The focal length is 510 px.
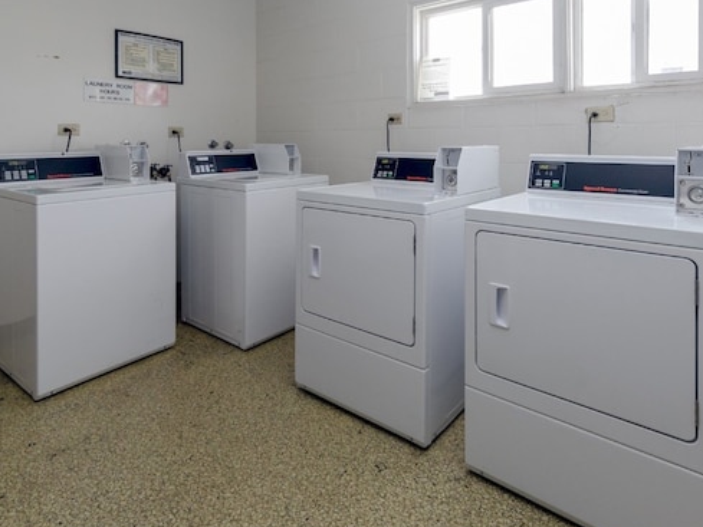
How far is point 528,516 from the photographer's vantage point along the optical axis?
68.3 inches

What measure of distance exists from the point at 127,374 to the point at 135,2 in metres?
2.51

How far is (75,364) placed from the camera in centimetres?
268

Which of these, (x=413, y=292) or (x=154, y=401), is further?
(x=154, y=401)

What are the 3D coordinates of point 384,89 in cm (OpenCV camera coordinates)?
(23, -118, 342)

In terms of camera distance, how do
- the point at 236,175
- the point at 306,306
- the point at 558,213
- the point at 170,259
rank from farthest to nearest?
the point at 236,175 > the point at 170,259 > the point at 306,306 > the point at 558,213

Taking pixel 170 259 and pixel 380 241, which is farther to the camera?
pixel 170 259

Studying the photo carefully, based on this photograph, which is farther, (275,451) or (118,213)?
(118,213)

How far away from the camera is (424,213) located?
6.58 feet

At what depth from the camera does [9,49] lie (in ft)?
9.79

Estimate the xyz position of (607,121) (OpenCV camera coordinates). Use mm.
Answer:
(1295, -720, 2510)

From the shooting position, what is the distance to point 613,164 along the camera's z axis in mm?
1972

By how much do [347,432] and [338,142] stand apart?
7.28 ft

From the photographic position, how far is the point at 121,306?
113 inches

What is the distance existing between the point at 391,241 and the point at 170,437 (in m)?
1.28

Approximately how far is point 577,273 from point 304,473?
4.10 ft

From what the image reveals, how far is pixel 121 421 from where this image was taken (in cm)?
237

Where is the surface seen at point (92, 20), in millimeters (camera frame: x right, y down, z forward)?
(-1671, -1574, 3312)

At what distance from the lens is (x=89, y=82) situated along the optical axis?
11.0 feet

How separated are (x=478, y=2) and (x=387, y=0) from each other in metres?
0.64

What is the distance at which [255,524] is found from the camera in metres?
1.72

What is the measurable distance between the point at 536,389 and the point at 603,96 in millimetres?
1634

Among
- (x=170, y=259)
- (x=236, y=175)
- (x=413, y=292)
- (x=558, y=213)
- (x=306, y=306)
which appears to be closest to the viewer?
(x=558, y=213)
